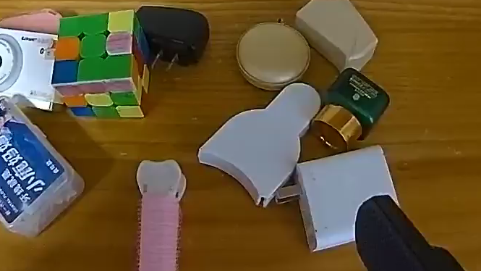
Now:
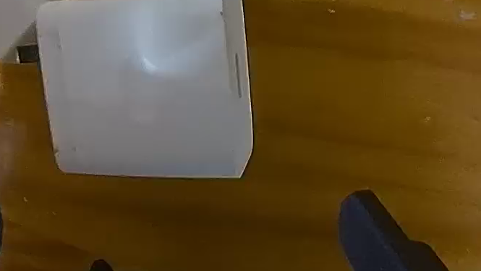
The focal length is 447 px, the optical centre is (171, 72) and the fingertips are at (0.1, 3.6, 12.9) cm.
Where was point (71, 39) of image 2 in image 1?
[321, 176]
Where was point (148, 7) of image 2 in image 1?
[355, 158]
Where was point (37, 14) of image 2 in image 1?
[298, 169]
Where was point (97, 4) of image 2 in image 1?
[331, 159]
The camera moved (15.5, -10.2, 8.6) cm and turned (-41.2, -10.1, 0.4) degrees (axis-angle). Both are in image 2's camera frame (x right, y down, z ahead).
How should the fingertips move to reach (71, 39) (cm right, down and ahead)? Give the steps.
Same point in image 1: (321, 176)
Lens distortion: significant, but it mostly cancels in the depth
Corrected for the turn = (321, 176) rotated by (41.2, 10.1, -0.4) degrees = (441, -175)
Parallax in x = 441 - 71 = 370 px
Pixels from centre = 441 - 171 = 270 px
Depth = (focal length * move right - pixels from centre * move ahead) / parallax = (447 * 15.5 - 270 * 8.6) / 370 = (6928.5 - 2322) / 370 = 4606.5 / 370 = 12.4 cm
Right of the camera = (x - centre x) * depth / focal length = (71 - 171) * 12.4 / 447 = -2.8 cm
Down from the camera = (y - centre y) * depth / focal length = (39 - 72) * 12.4 / 447 = -0.9 cm
Offset = (right, down, depth) - fingertips = (-2.8, -0.9, 12.4) - (0.1, 3.6, 12.9) = (-2.9, -4.5, -0.5) cm
Between the fingers? no
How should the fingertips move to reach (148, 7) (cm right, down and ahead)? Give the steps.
Same point in image 1: (355, 158)
Lens distortion: too large to triangulate
Depth: about 11.2 cm
Right of the camera = (x - centre x) * depth / focal length = (148 - 171) * 11.2 / 447 = -0.6 cm
Down from the camera = (y - centre y) * depth / focal length = (7 - 72) * 11.2 / 447 = -1.6 cm
Offset = (right, down, depth) - fingertips = (-0.6, -1.6, 11.2) - (0.1, 3.6, 12.9) = (-0.7, -5.2, -1.7) cm
Between the fingers? no
